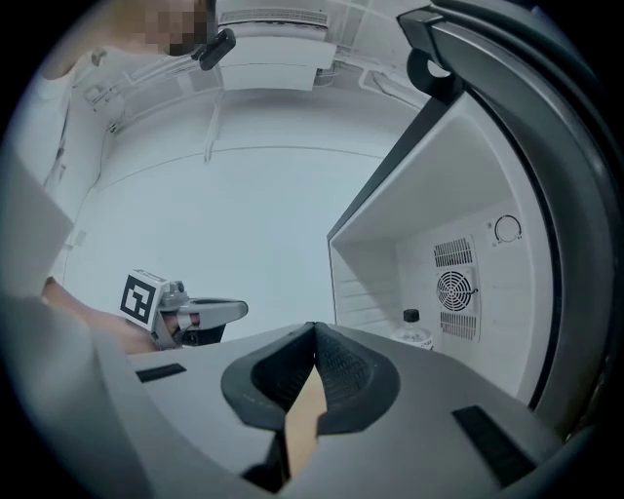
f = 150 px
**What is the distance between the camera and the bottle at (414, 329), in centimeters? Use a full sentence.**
Relative to the camera, the bottle at (414, 329) sits at a depth of 22.1 centimeters.

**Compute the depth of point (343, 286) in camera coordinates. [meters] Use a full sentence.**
The camera is separated from point (343, 286) by 0.372 meters.

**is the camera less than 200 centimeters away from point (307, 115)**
Yes.

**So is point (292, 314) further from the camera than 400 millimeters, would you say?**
Yes.

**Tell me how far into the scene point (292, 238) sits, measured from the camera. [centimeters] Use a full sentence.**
Point (292, 238) has a depth from the camera of 90.5 centimeters.

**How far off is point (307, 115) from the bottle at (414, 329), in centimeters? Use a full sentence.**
Measured in 3D, the distance from the bottle at (414, 329) to point (307, 115) is 169.2 centimeters.

